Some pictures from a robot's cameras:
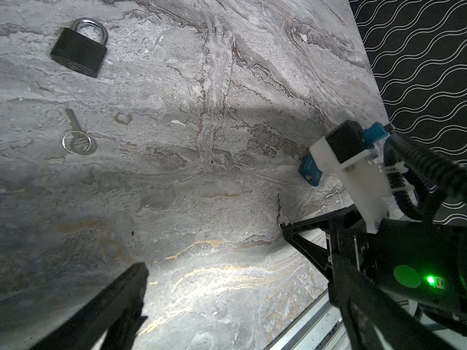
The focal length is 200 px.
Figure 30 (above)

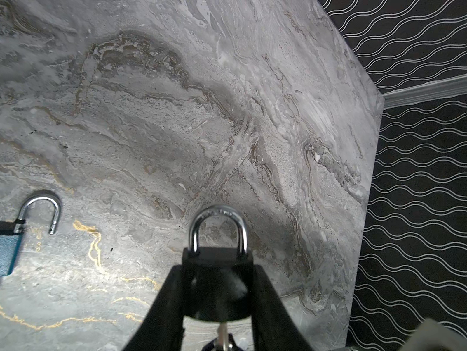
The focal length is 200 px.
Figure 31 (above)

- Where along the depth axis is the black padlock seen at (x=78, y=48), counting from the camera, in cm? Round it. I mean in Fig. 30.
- Roughly 17 cm from the viewpoint.
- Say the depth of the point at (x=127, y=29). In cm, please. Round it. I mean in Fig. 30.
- That's 20 cm.
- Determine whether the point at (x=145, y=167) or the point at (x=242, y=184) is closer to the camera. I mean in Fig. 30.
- Closer: the point at (x=145, y=167)
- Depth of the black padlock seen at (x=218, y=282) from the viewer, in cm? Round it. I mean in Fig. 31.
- Estimated at 8 cm.
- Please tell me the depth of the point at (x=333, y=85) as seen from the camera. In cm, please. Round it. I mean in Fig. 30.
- 40 cm or so.
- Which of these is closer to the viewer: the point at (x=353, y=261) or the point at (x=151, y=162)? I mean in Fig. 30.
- It looks like the point at (x=353, y=261) is nearer.
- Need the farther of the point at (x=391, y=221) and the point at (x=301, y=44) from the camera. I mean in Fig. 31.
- It would be the point at (x=391, y=221).
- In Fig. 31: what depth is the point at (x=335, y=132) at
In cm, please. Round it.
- Roughly 51 cm.
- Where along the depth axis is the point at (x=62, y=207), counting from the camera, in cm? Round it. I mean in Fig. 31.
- The camera is 19 cm from the point at (x=62, y=207).
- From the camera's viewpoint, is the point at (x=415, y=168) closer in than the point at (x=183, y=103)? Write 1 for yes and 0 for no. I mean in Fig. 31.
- 0
